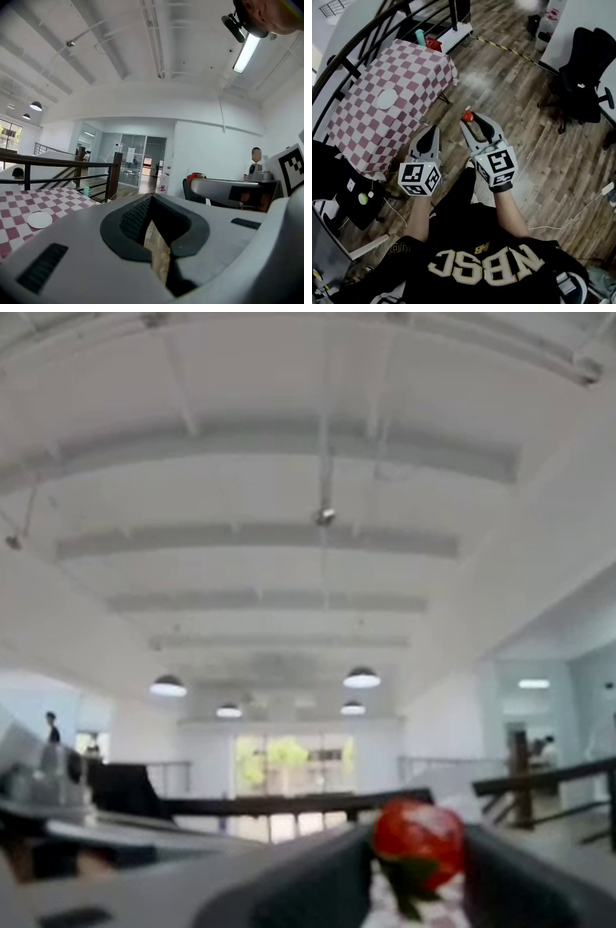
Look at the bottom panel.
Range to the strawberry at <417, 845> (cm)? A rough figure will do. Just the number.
8
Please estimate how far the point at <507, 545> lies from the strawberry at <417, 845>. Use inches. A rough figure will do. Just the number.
127
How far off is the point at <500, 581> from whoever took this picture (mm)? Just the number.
2689
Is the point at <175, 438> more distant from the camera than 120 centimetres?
Yes
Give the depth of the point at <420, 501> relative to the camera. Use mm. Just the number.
3128
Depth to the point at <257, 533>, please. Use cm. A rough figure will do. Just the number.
391
